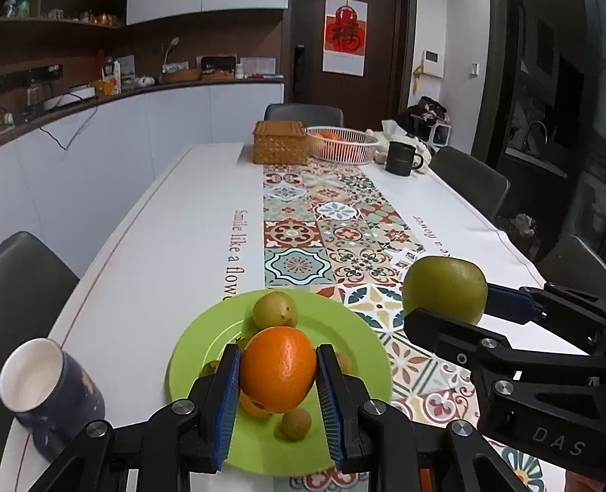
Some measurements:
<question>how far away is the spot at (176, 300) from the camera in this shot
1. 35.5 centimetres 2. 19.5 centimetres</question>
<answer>1</answer>
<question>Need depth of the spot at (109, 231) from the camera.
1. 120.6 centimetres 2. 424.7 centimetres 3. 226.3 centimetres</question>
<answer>1</answer>
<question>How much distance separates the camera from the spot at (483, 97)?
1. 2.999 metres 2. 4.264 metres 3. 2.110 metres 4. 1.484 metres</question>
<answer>4</answer>
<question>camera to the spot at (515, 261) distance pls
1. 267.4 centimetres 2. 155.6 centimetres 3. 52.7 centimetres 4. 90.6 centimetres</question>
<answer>3</answer>
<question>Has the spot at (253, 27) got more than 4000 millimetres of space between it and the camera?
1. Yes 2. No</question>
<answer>2</answer>
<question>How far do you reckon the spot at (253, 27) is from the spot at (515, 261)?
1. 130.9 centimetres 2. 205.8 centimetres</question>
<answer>2</answer>
